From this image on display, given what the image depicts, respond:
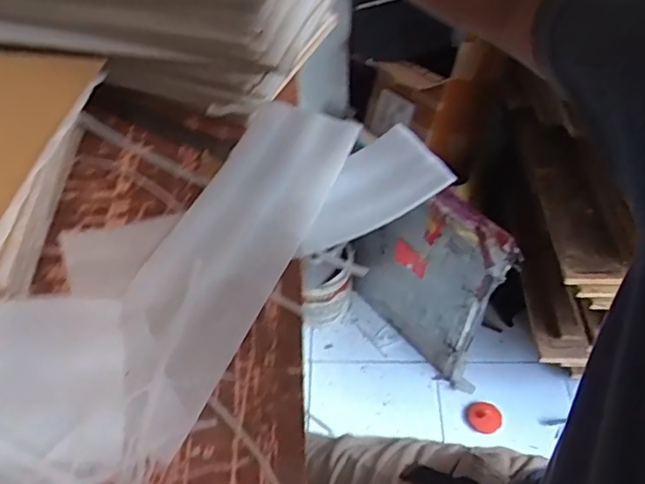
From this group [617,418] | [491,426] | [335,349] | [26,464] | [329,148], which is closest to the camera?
[617,418]

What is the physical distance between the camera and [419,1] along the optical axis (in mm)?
471

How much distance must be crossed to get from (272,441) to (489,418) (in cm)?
104.2

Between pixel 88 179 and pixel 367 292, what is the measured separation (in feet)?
3.370

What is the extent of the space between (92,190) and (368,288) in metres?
1.027

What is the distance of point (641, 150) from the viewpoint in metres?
0.315

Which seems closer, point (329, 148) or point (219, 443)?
point (219, 443)

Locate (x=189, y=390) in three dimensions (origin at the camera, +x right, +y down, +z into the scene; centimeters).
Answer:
(-9.2, 10.2, 40.3)

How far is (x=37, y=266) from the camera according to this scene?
1.655ft

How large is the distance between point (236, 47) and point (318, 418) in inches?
39.45

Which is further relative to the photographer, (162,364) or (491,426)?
(491,426)

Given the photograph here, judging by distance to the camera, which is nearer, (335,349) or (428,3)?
(428,3)

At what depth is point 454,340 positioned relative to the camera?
4.346 feet

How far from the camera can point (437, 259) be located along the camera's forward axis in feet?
4.093

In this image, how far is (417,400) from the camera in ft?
4.565

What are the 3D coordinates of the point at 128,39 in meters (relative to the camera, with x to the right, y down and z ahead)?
(-0.193, -0.201, 0.584)

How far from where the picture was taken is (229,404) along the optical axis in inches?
16.79

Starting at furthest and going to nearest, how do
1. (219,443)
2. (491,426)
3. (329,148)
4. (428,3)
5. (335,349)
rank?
1. (335,349)
2. (491,426)
3. (329,148)
4. (428,3)
5. (219,443)

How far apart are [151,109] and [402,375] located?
993 millimetres

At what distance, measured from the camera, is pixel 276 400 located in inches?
16.67

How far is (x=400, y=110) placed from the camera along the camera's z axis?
125.3cm

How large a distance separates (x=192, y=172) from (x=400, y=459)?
0.363m

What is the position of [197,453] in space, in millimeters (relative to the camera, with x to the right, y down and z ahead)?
(-85, 145, 401)
